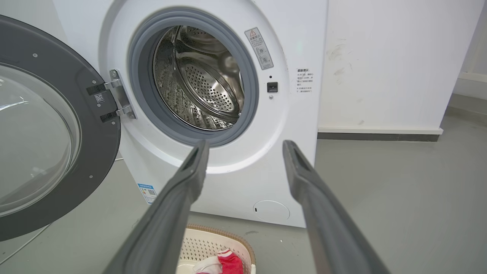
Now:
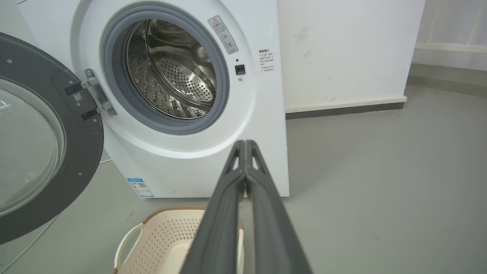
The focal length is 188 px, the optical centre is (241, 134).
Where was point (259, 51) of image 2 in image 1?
[298, 71]
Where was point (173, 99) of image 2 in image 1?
[194, 106]
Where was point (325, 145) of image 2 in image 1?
[349, 172]
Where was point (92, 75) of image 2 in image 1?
[116, 76]
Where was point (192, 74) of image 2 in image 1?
[216, 82]
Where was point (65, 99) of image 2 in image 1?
[86, 98]
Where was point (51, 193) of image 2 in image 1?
[59, 194]
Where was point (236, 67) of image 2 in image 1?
[269, 84]
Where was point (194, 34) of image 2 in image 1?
[227, 45]
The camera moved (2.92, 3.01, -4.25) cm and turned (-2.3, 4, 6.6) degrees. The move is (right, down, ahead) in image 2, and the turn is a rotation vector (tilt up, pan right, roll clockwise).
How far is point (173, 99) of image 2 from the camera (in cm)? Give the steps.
Match in image 1: (194, 106)
Lens distortion: small
Corrected for the turn = (194, 106) rotated by (2.3, -4, -6.6) degrees = (176, 104)
Disparity in y = 104 - 99 = 5 px, too small to triangulate
Depth by eye ≈ 75.0 cm
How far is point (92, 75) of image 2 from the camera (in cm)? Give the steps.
Match in image 1: (116, 76)
Lens distortion: small
Corrected for the turn = (116, 76) rotated by (2.3, -4, -6.6) degrees = (88, 81)
Disparity in y = 81 - 75 = 6 px, too small to triangulate
Depth by eye ≈ 50.9 cm
